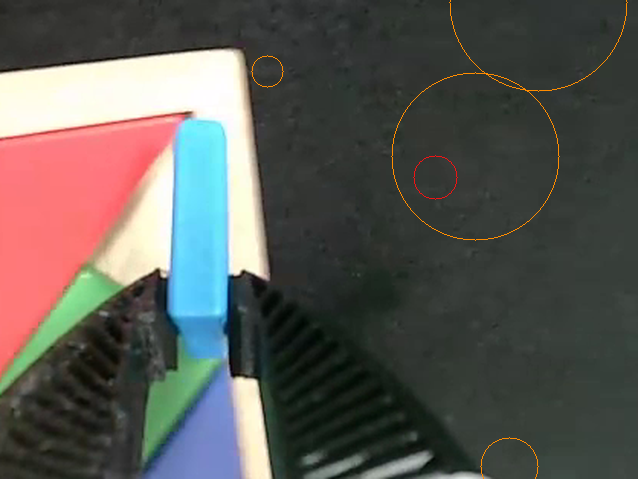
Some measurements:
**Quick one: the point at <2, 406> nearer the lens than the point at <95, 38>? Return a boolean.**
true

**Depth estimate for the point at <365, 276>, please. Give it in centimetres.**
That's 17.7 cm.

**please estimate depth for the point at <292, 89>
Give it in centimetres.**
I'd say 15.4 cm.

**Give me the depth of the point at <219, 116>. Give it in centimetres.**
About 14.1 cm from the camera.

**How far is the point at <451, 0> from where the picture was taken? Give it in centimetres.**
Estimated at 16.9 cm.

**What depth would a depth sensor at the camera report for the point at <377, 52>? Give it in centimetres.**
16.3 cm from the camera.

